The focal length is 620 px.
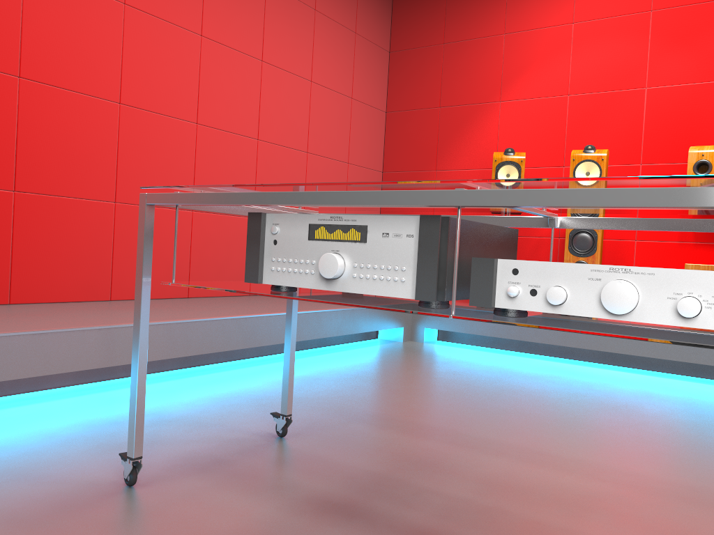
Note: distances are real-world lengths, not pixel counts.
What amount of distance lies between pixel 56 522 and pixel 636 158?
394 centimetres

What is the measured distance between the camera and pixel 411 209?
1.55m

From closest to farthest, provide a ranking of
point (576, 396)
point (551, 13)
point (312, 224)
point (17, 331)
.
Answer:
point (312, 224)
point (17, 331)
point (576, 396)
point (551, 13)

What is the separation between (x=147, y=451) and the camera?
1.67m

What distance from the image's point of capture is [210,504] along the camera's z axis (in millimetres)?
1355

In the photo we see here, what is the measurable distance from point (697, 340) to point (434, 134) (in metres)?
4.27

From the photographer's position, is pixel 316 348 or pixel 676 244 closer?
pixel 316 348

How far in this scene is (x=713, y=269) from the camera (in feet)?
10.8

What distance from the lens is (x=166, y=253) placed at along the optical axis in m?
3.41

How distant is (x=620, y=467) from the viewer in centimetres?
177

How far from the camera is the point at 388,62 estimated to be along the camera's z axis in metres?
5.15

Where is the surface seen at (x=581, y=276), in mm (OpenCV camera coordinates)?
(323, 14, 888)

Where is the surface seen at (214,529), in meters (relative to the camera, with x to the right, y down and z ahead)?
(-0.28, 0.52, 1.23)

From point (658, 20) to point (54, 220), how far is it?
3.81 meters

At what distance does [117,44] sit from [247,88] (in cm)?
91

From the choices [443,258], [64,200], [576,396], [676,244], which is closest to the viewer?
[443,258]

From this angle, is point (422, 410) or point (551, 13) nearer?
point (422, 410)

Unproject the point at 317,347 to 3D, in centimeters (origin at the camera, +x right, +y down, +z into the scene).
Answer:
(-23, 47, 360)

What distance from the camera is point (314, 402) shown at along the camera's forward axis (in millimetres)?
2301

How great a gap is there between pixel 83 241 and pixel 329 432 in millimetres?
1762

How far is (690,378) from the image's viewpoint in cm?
329

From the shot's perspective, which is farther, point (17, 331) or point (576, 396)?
point (576, 396)

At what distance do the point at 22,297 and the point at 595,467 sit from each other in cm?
245
